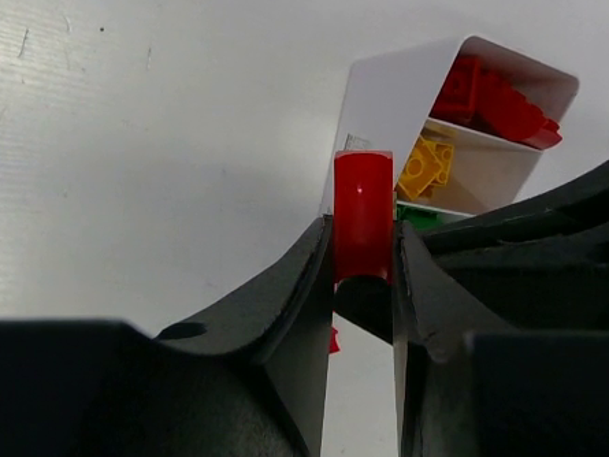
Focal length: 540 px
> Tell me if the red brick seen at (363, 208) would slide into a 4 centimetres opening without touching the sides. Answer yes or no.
Yes.
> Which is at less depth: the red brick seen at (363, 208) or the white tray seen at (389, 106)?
The red brick.
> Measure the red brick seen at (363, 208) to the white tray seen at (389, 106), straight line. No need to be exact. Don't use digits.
Twenty centimetres.
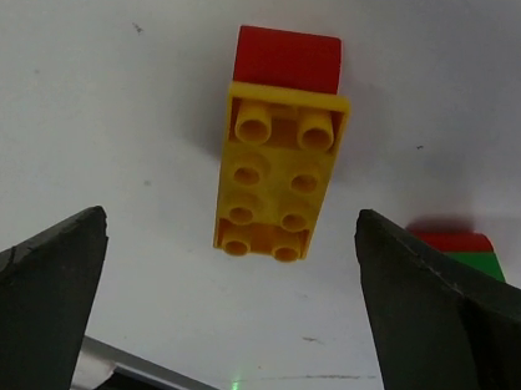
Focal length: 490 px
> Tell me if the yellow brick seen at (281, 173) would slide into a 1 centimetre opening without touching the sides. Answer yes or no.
No.
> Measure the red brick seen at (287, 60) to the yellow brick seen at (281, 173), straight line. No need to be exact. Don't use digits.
Three centimetres.
